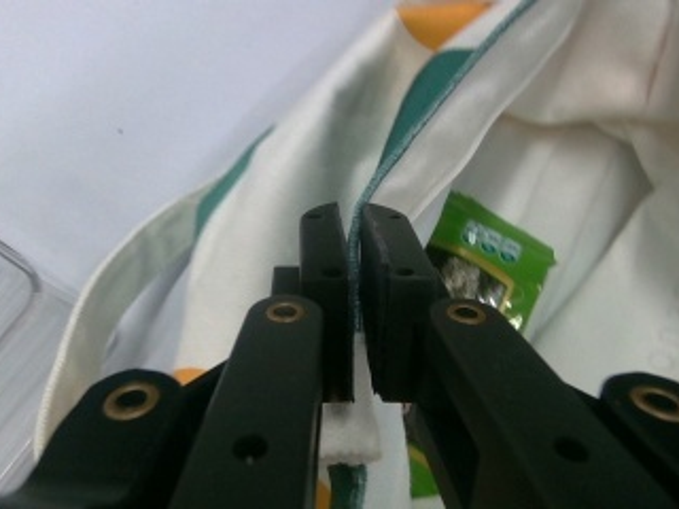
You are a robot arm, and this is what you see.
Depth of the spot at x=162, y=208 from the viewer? 214 mm.
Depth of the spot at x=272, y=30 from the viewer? 281 mm.
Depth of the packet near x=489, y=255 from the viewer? 222 mm.
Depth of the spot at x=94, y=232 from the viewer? 227 mm.
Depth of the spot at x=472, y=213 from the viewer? 228 mm.
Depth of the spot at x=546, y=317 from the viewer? 229 mm.
